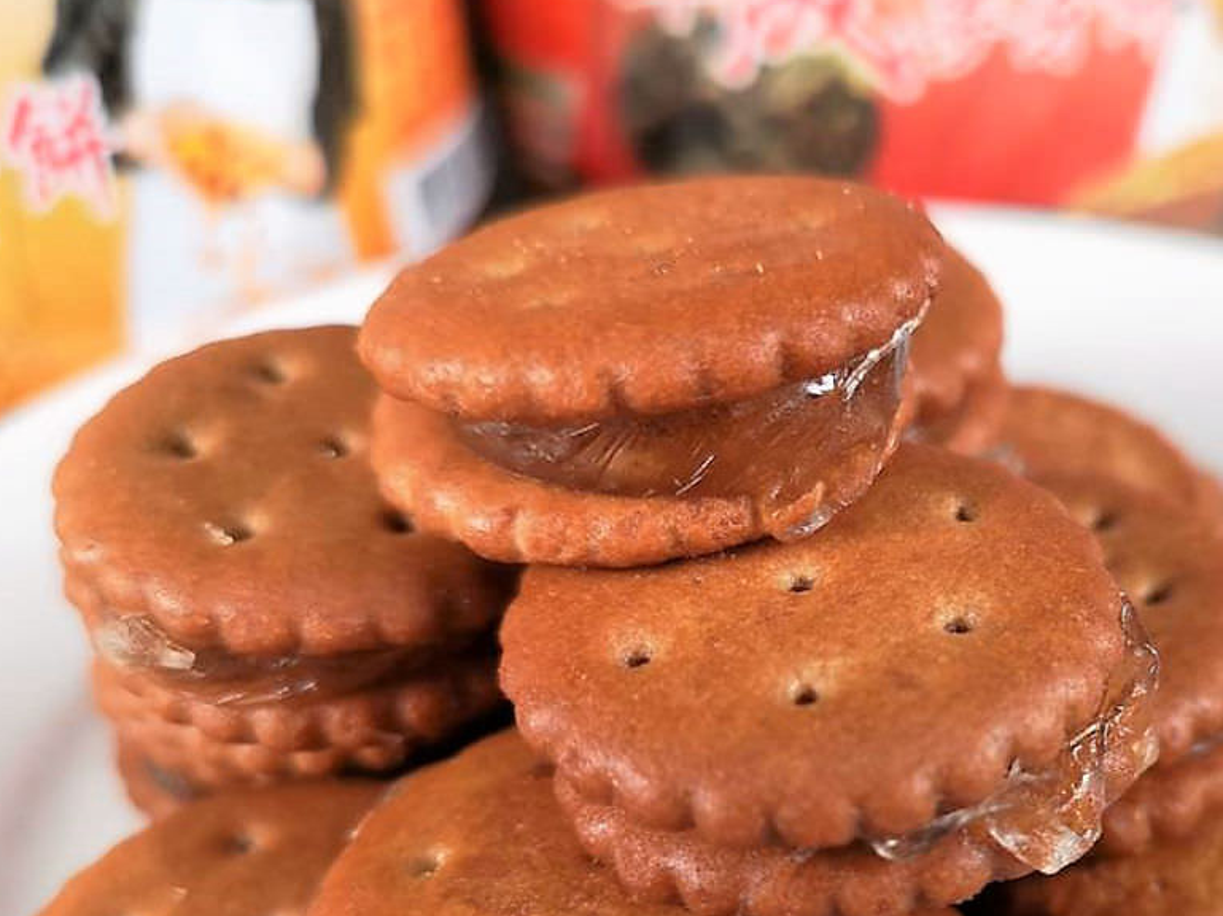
| depth of the brown snack food at pixel (838, 670) | 0.20 m |
| physical length of the brown snack food at pixel (838, 670) | 0.05 m |
